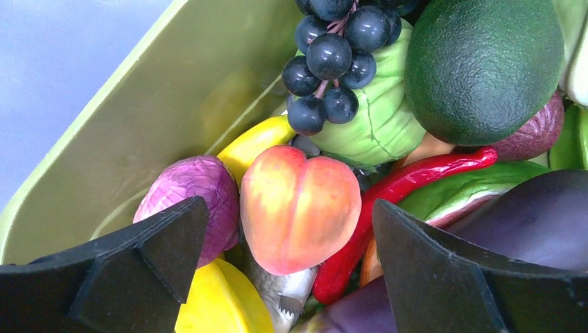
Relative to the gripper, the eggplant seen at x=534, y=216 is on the right.
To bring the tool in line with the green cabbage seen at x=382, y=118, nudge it right.
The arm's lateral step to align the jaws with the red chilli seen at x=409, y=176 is 7.3 cm right.
